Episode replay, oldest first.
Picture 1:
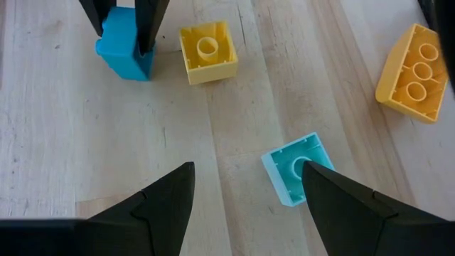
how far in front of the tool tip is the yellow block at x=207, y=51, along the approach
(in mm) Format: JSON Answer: {"estimate_mm": 59}
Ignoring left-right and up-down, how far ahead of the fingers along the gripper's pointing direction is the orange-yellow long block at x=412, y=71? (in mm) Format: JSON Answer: {"estimate_mm": 55}
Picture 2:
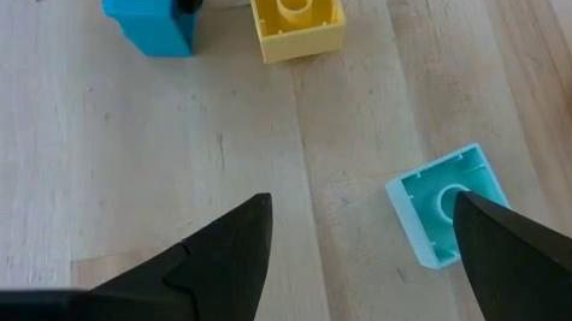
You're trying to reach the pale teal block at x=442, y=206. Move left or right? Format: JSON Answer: {"estimate": "right"}
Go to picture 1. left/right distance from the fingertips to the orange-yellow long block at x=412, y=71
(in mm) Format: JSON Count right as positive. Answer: {"right_mm": 108}
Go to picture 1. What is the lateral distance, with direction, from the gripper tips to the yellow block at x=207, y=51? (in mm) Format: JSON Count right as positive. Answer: {"right_mm": -24}
